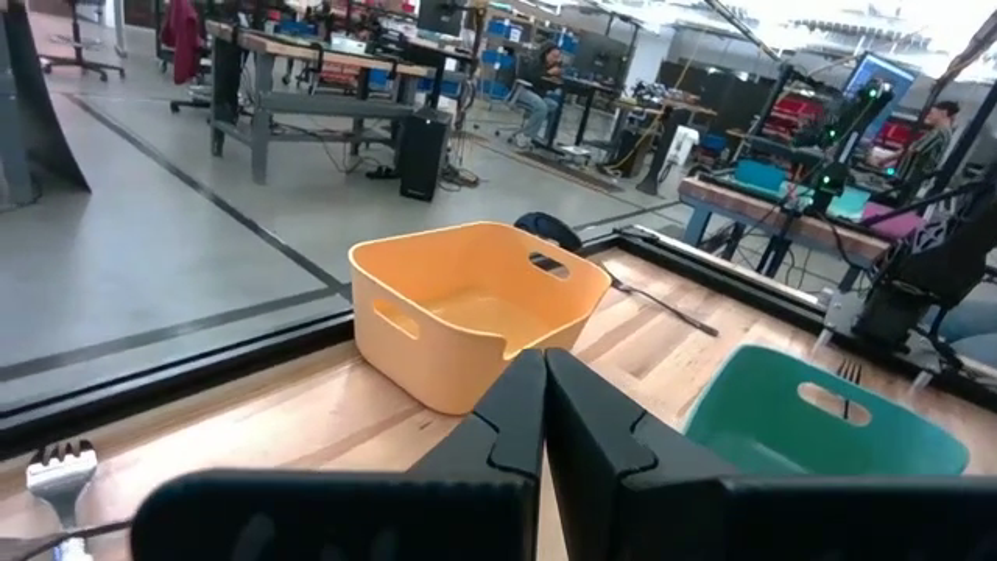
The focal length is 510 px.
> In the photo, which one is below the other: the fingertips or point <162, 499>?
Point <162, 499>.
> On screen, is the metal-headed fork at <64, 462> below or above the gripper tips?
Below.
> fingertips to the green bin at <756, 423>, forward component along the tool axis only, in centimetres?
23.2
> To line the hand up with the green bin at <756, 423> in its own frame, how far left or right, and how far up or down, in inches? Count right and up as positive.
(7.3, -7.0)
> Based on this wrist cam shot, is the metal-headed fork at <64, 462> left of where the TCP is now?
Yes.
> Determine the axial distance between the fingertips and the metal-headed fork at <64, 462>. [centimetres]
9.8
